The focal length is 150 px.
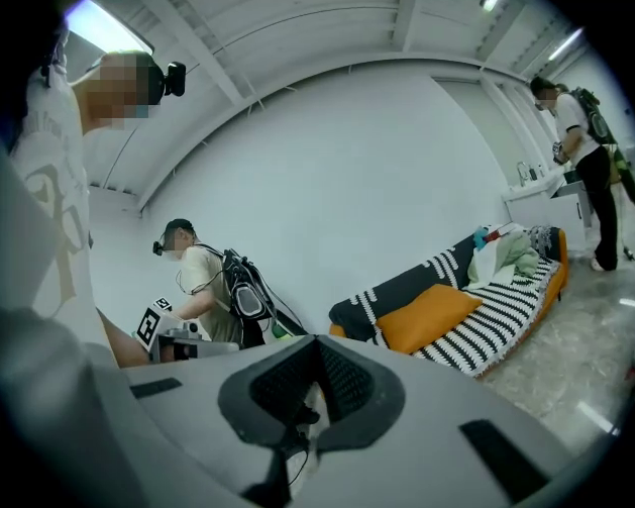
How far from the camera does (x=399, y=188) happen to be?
107.8cm

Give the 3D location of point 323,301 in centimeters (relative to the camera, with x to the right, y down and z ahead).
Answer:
(4.6, 36.6, 114.4)

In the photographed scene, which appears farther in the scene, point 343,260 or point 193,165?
point 193,165

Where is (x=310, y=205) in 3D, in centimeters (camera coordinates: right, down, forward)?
(-5.7, -38.7, 118.8)

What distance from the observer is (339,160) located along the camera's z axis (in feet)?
3.792

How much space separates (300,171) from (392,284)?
116.1 cm

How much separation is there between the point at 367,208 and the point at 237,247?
114.9 cm

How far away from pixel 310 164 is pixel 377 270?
3.362 feet

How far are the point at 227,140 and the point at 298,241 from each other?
56.81 inches

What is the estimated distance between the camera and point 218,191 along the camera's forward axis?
4.369ft

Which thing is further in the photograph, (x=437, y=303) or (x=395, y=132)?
(x=395, y=132)

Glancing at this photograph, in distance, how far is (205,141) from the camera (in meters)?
1.381

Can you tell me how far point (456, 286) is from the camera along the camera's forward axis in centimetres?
86.6

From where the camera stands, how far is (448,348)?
504mm

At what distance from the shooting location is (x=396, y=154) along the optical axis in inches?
42.49

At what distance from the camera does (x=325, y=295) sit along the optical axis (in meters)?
1.145

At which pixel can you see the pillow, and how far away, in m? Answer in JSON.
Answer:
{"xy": [432, 313], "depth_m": 0.652}

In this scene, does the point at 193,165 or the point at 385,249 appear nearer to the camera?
the point at 385,249
